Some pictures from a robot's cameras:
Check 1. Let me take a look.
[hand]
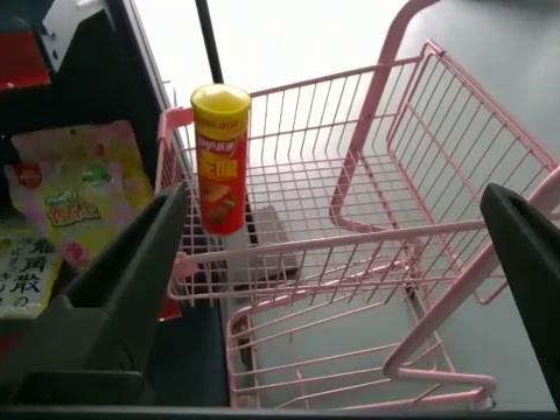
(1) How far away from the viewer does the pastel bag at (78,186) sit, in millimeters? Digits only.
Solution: 566
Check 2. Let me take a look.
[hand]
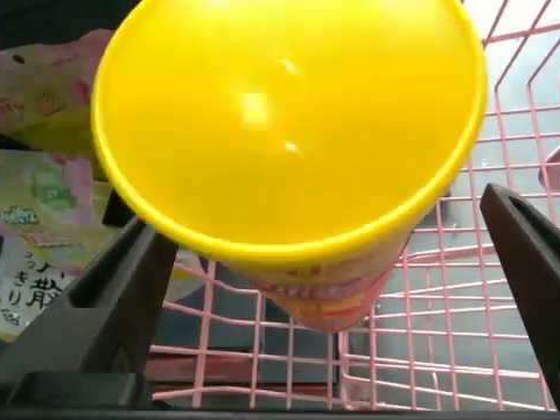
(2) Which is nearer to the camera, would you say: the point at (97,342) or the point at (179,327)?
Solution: point at (97,342)
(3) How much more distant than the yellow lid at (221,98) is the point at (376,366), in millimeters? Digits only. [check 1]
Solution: 575
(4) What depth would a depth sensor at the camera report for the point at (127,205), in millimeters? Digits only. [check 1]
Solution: 581
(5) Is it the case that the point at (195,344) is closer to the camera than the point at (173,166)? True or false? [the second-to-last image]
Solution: False
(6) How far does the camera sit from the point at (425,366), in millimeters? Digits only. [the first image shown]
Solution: 985
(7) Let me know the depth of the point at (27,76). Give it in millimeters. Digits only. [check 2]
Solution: 297
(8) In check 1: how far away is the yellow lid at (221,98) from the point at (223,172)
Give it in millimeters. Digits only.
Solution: 93
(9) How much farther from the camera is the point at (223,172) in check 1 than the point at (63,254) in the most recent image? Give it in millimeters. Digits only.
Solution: 157
